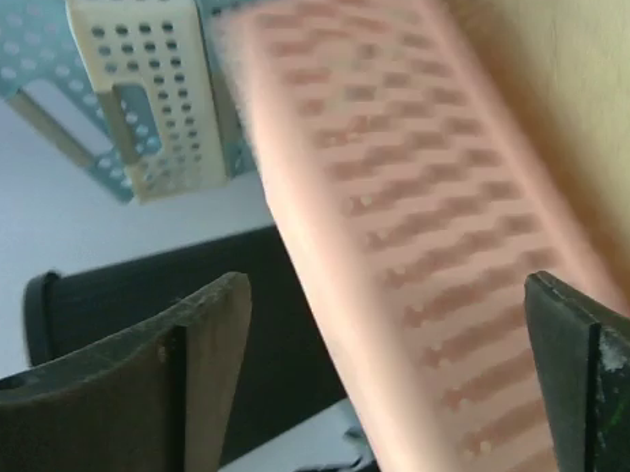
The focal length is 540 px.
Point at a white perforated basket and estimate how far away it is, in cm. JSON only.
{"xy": [132, 14], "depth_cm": 37.4}
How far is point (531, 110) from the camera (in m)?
0.229
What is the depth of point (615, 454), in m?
0.092
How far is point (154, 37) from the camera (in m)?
0.392
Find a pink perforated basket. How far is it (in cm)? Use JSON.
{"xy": [417, 208], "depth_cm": 19.8}
